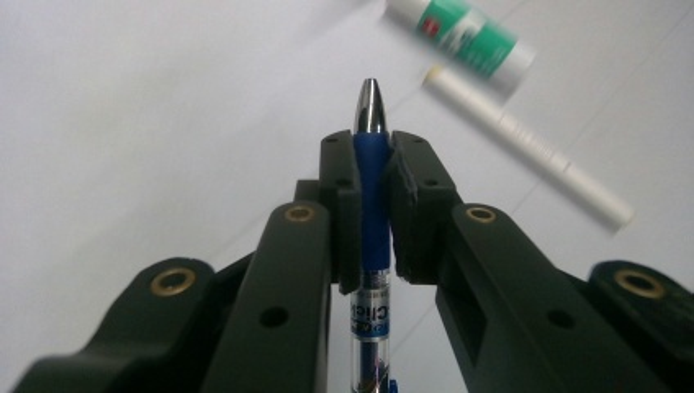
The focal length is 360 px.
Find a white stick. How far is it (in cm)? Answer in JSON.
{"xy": [447, 84], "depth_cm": 21.3}
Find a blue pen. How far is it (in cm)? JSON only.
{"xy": [369, 297], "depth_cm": 11.1}
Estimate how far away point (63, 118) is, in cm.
17.9
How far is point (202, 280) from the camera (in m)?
0.063
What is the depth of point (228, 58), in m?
0.205
